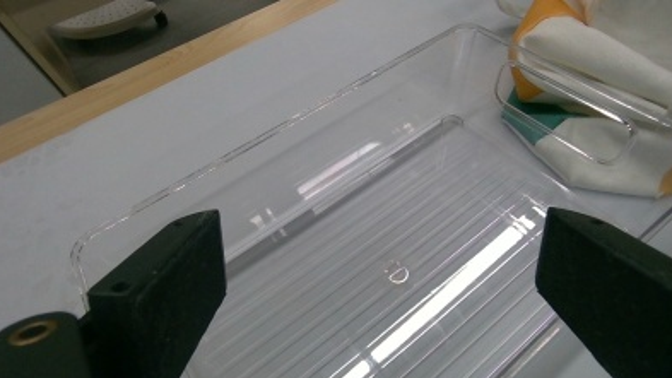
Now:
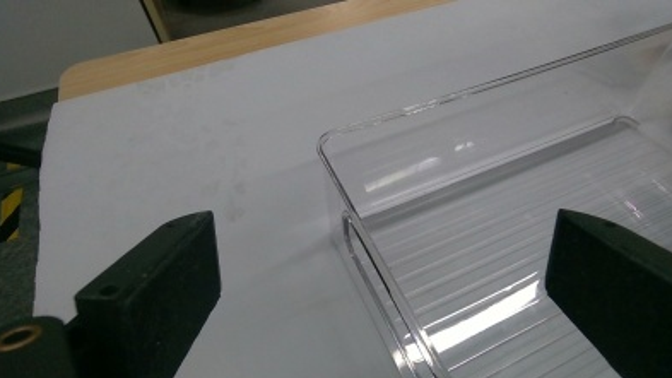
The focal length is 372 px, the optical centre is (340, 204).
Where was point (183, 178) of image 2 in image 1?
[14, 281]
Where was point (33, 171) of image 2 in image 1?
out of view
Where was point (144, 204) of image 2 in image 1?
out of view
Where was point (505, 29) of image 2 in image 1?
[344, 42]
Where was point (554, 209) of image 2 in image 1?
[382, 230]
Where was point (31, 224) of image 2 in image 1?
out of view
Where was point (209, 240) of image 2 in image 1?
on the gripper
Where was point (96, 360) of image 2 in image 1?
on the gripper
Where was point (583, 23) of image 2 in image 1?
[419, 20]
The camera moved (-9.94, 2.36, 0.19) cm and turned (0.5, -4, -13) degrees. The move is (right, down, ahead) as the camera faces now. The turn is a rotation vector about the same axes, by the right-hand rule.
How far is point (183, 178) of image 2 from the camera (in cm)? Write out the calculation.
In image 1: (14, 281)
Lens distortion: small
Without the rotation = (14, 281) rotated by (-0.5, 4, 13) degrees = (48, 212)
Parallax in x = 48 - 183 = -135 px
Pixels from centre = 48 - 340 = -292 px
Depth = (focal length * move right - pixels from centre * move ahead) / parallax = (372 * (-9.94) - (-292) * 0.19) / (-135) = (-3697.68 - (-55.48)) / (-135) = -3642.2 / (-135) = 27.0 cm
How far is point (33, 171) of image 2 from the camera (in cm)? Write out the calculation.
In image 1: out of view, so can't triangulate
Depth by eye: about 115.3 cm
